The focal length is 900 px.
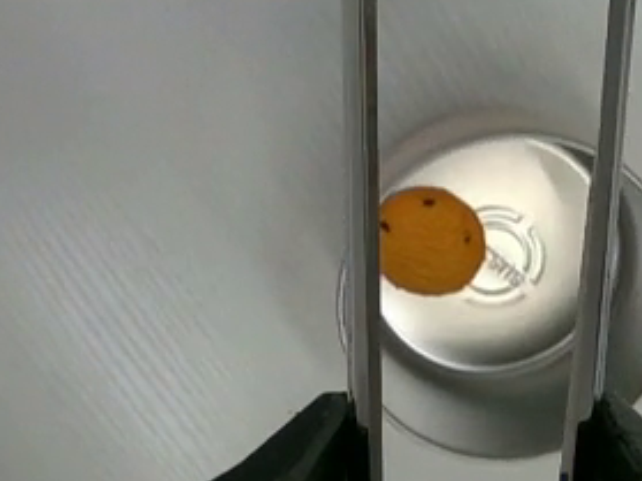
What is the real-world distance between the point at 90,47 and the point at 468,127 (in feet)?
0.454

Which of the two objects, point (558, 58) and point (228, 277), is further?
point (228, 277)

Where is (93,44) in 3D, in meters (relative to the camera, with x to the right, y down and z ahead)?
(-0.080, -0.069, 0.340)

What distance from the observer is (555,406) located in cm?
32.8

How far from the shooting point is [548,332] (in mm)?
352

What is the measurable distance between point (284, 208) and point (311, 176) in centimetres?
1.7

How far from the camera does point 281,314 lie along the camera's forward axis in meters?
0.364

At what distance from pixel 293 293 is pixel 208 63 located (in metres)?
0.092

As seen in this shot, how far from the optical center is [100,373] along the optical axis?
376 mm

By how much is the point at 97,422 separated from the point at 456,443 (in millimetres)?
157

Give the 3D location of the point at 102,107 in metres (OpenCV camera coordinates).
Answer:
(-0.078, -0.048, 0.346)

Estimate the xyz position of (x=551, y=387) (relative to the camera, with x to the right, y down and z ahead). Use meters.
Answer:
(0.089, 0.057, 0.340)

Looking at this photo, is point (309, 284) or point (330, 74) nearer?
point (330, 74)

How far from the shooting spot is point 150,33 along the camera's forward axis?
1.108 feet

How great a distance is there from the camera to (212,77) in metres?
0.340

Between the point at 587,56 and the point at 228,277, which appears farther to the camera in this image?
the point at 228,277

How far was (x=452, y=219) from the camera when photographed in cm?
33.7

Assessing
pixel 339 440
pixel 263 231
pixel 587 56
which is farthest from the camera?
pixel 263 231

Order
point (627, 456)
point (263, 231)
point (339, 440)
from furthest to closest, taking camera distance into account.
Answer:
point (263, 231) > point (339, 440) > point (627, 456)

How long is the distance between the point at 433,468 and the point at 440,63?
0.169 meters

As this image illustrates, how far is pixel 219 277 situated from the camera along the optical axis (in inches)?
14.23

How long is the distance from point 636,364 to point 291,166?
147 mm

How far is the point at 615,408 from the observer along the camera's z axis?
0.129 m
